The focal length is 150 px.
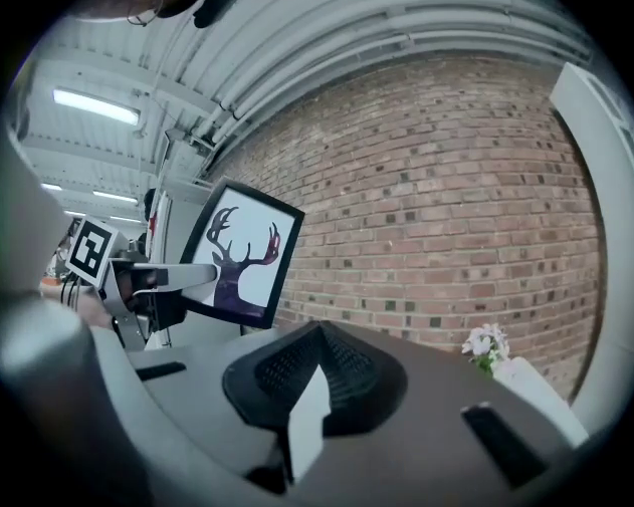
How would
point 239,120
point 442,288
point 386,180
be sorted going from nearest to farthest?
1. point 442,288
2. point 386,180
3. point 239,120

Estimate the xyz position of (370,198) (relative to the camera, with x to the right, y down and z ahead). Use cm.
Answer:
(23.8, -24.6, 62.6)

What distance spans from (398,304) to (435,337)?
20.3 cm

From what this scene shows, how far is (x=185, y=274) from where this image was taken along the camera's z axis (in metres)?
0.141

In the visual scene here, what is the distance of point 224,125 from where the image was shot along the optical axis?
112.9cm

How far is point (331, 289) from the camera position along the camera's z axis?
710 millimetres

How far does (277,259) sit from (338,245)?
1.689 ft

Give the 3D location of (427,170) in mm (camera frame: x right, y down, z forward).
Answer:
(458, -343, 488)

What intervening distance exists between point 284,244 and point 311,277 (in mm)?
569

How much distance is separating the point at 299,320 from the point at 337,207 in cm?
63.7

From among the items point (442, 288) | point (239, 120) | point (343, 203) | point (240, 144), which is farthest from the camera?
point (240, 144)

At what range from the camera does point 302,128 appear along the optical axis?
0.884 metres

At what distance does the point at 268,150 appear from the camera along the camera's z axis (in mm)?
1078

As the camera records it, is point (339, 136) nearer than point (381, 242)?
No

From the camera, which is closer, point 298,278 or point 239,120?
point 298,278

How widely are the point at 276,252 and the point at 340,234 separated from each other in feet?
1.709

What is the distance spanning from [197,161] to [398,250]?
2.709m

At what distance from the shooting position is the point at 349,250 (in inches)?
26.45

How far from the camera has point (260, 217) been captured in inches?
8.29

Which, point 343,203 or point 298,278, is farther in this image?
point 298,278

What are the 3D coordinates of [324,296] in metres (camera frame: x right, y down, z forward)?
(0.034, 0.213, 0.728)

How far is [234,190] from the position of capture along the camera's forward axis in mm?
197

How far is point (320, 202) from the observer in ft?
2.530
